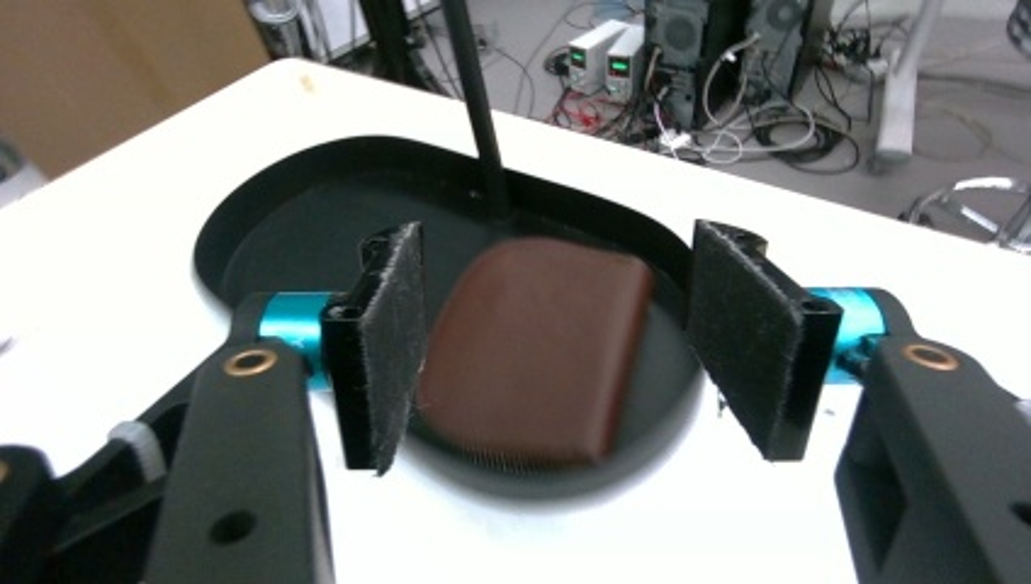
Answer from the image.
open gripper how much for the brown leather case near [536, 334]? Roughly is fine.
9 centimetres.
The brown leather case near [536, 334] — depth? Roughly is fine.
22 centimetres.
